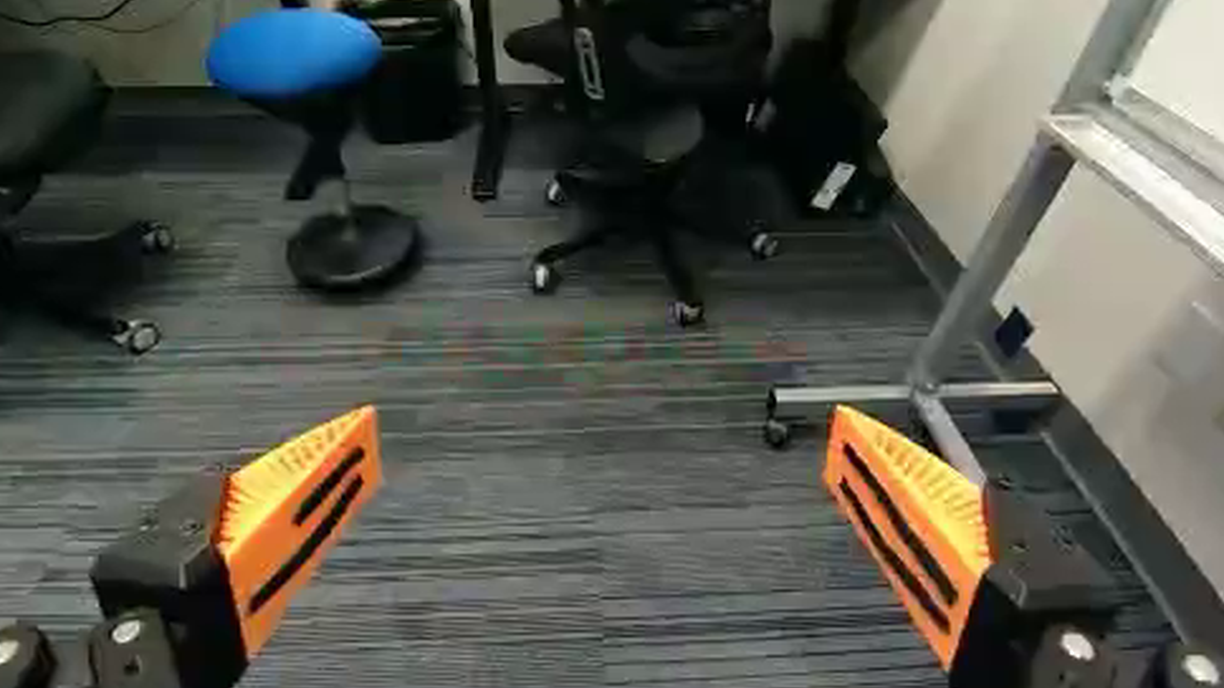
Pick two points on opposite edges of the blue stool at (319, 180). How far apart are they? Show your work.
True size ≈ 57.9 cm
Endpoints: (285, 11), (341, 288)
Size in pixels = √((341 − 285)² + (288 − 11)²) = 283 px
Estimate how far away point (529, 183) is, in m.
1.83
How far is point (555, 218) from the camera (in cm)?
169.6
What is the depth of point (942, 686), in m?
0.85
